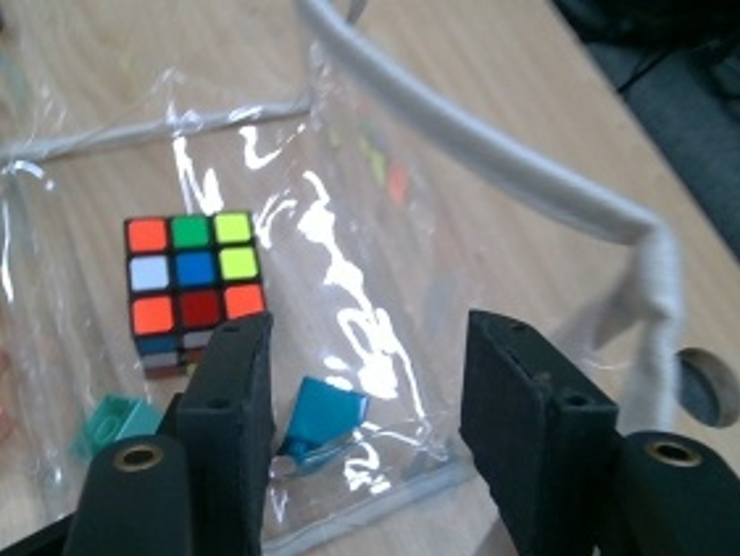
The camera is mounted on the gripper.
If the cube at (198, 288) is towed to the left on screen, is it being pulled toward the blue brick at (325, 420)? no
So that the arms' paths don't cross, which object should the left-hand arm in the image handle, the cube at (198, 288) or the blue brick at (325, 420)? the cube
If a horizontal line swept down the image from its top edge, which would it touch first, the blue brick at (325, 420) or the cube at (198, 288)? the cube
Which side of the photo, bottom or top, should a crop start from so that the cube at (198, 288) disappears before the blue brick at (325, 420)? top
